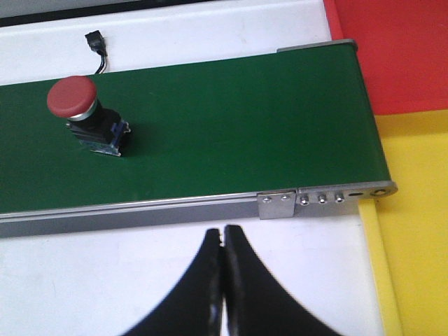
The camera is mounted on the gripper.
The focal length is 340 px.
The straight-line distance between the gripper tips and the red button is 0.200 meters.
